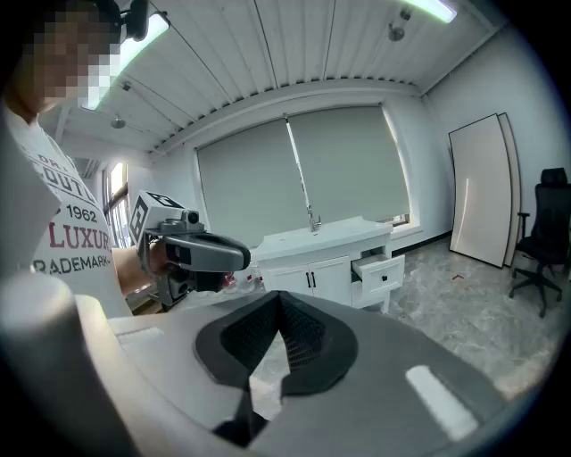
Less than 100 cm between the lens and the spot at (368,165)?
Nope.

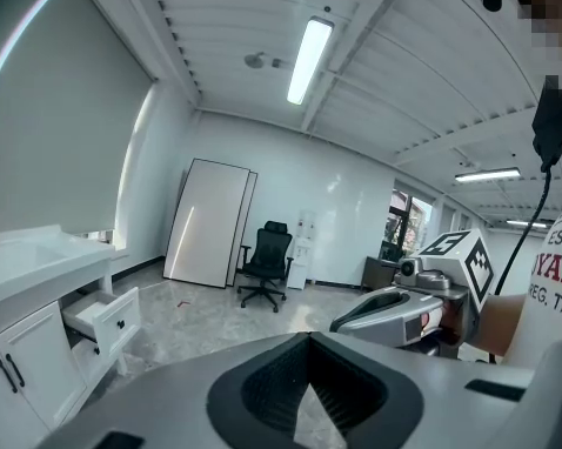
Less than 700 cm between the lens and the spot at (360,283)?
Yep.

